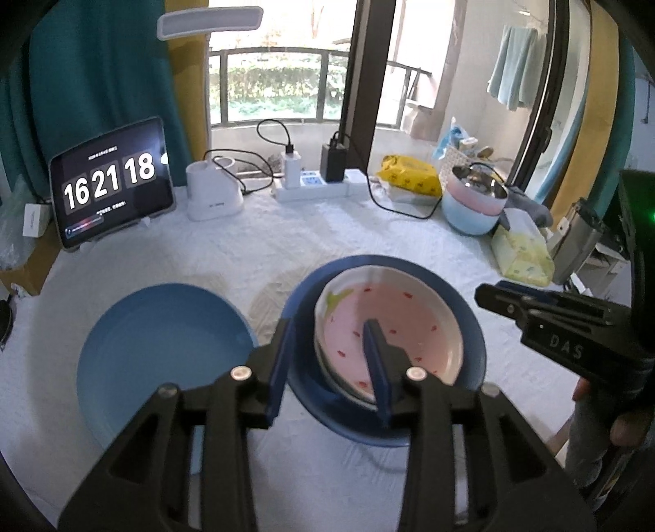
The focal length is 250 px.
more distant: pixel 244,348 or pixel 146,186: pixel 146,186
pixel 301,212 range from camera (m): 0.42
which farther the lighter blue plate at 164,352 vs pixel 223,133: pixel 223,133
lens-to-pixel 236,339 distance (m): 0.22
